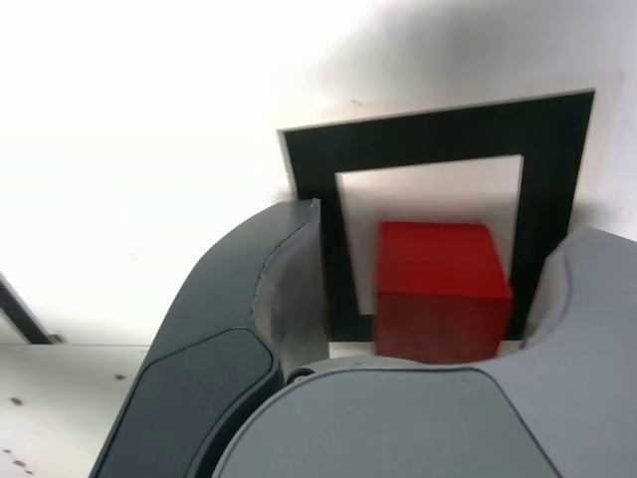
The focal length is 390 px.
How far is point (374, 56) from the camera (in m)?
0.117
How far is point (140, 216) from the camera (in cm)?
16.7
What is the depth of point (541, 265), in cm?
14.8
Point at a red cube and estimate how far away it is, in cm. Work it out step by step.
Location: (443, 293)
Opposite edges: (376, 291), (510, 295)
Apparent size = sqrt((510 - 376)**2 + (295 - 291)**2) = 134 px
Actual size ~ 3.9 cm
Distance = focal length * actual size / apparent size = 390 * 3.9 / 134 = 11.4 cm
